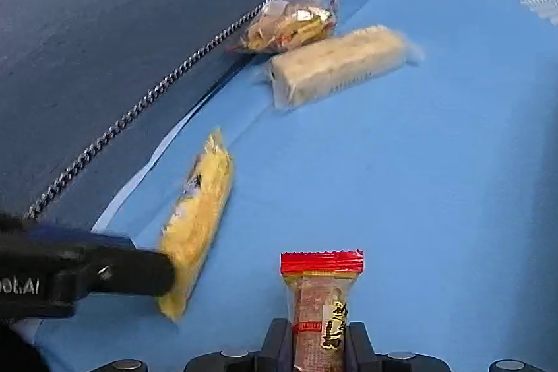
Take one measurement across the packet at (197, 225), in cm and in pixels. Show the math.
Actual size ≈ 2.7 cm
Edges: (170, 214), (216, 233)
Apparent size = √((216 - 170)² + (233 - 214)²) = 50 px
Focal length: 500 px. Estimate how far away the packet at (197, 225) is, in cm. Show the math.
Depth = focal length · actual size / apparent size = 500 · 2.7 / 50 = 27.0 cm
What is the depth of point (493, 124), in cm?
34.5
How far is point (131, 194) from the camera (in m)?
0.322
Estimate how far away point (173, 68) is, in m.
0.346
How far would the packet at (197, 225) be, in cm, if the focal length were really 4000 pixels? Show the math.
Depth = focal length · actual size / apparent size = 4000 · 2.7 / 50 = 216.0 cm
